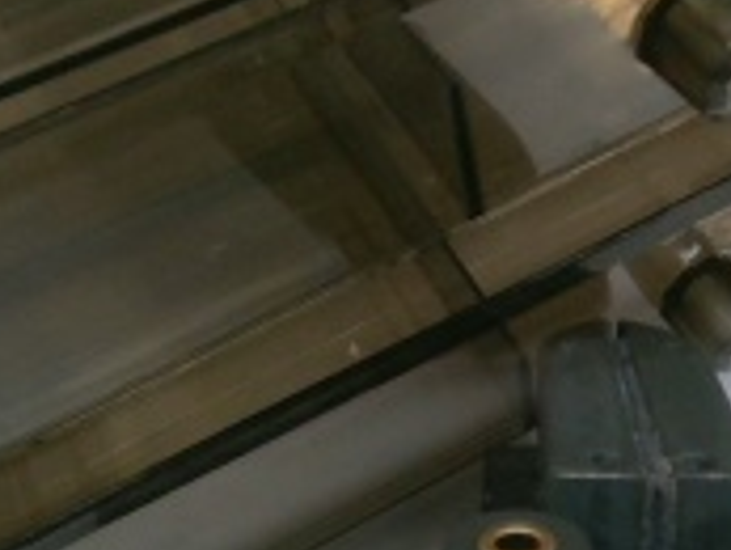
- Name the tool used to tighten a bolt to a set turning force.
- A torque wrench
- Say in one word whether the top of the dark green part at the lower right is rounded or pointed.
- Rounded
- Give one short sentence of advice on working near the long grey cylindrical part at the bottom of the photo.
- Keep the gripper clear of it in case it turns.
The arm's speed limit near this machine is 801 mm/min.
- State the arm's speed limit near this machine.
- 801 mm/min
- What's the distance to the spot at 640,103 from the camera position?
- 3.6 in
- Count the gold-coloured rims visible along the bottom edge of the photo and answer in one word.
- One
